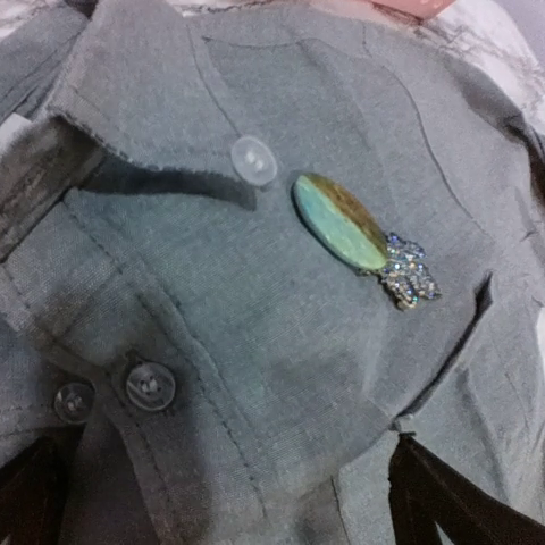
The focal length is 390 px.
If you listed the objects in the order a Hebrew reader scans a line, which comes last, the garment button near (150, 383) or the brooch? the garment button
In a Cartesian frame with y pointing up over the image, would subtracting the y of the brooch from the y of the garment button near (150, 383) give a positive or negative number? negative
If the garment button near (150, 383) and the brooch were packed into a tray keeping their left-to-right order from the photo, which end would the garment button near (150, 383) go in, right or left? left
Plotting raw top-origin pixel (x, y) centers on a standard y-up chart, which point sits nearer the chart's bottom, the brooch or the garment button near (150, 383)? the brooch
